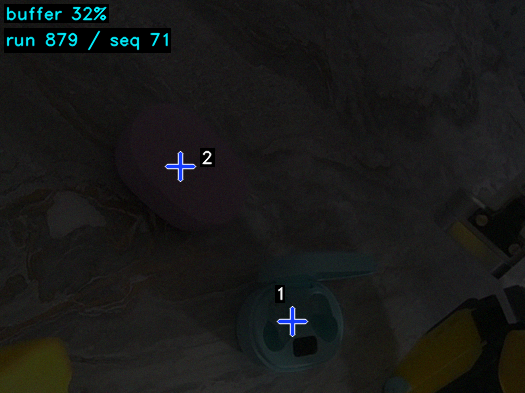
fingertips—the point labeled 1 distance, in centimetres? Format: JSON {"estimate_cm": 11.3}
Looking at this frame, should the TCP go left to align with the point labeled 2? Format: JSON {"estimate": true}
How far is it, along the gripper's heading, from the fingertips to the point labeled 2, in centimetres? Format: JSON {"estimate_cm": 9.6}
